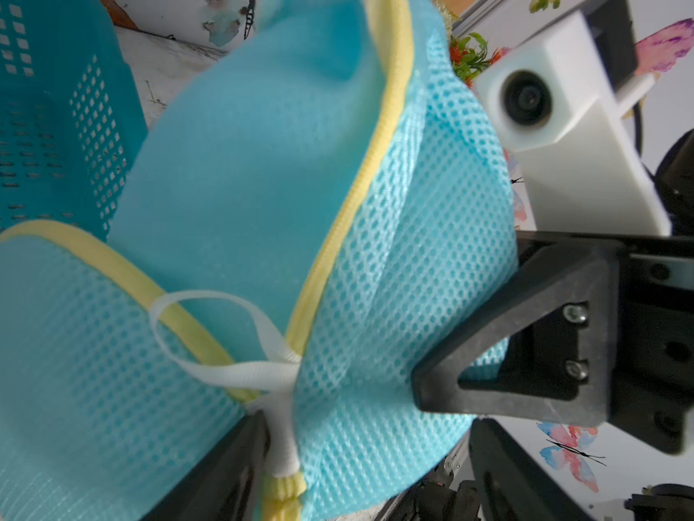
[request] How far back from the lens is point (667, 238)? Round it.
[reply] ~9 centimetres
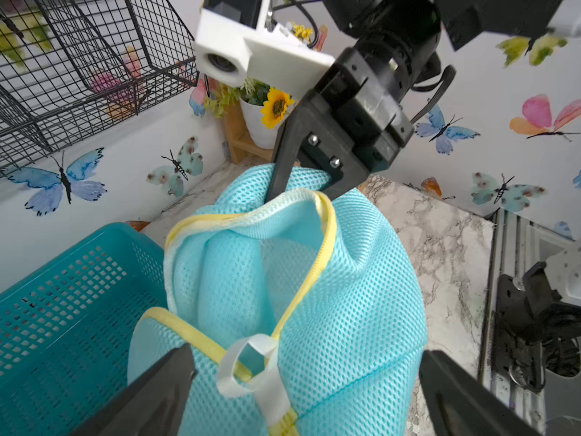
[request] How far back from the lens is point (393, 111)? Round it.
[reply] ~14 centimetres
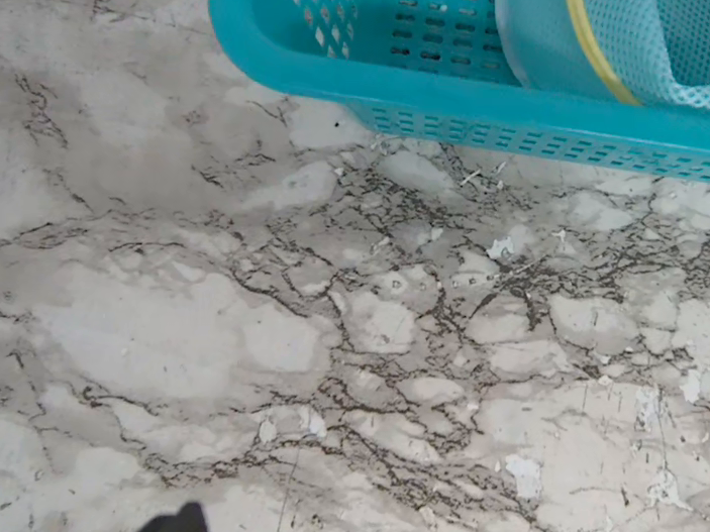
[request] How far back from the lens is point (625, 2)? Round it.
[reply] ~23 centimetres
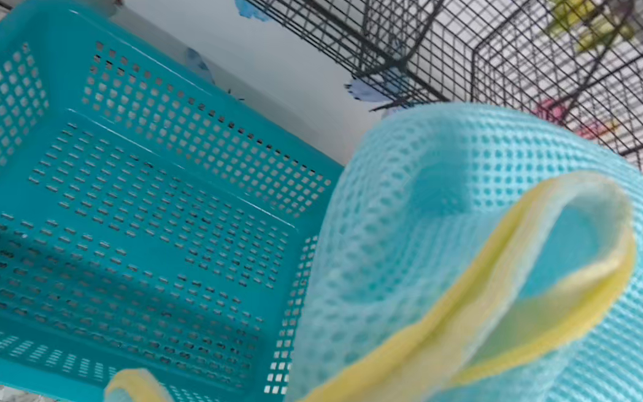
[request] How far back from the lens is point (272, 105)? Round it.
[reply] ~52 centimetres
